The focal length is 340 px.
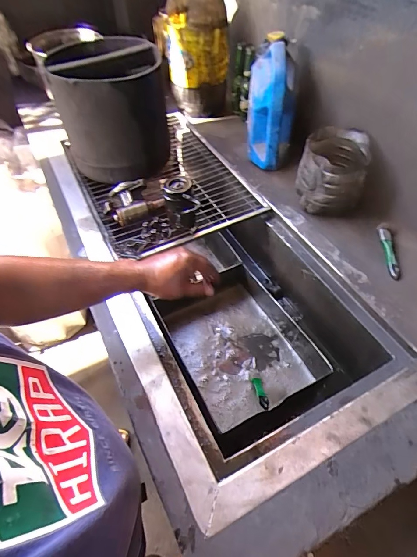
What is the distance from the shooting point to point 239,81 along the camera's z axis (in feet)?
3.54

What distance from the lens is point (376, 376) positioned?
24.64 inches

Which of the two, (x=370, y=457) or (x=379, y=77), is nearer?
(x=370, y=457)

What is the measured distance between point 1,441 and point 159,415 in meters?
0.33

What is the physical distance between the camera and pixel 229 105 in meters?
1.16

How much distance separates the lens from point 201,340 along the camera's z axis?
0.83 metres

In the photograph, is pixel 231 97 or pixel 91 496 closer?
pixel 91 496

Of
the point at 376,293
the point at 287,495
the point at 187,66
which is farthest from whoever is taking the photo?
the point at 187,66

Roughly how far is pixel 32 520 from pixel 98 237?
71.0cm

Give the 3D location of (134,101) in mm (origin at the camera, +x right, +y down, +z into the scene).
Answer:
(-183, -438, 848)

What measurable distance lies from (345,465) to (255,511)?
151mm

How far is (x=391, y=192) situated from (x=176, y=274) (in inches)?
23.10

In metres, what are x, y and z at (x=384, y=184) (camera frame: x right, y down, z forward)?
(0.431, -0.230, 0.837)

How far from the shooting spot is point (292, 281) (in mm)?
892

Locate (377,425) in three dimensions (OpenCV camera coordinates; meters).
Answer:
(0.273, 0.237, 0.552)

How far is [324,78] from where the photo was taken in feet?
2.76

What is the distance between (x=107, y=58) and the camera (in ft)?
2.91

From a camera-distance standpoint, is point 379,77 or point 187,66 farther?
point 187,66

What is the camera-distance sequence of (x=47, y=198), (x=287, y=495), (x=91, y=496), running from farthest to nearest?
1. (x=47, y=198)
2. (x=287, y=495)
3. (x=91, y=496)

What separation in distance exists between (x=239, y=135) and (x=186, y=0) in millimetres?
415

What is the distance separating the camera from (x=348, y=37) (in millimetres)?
776

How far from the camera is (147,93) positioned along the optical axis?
85.5 centimetres

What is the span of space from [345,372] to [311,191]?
44.4 centimetres
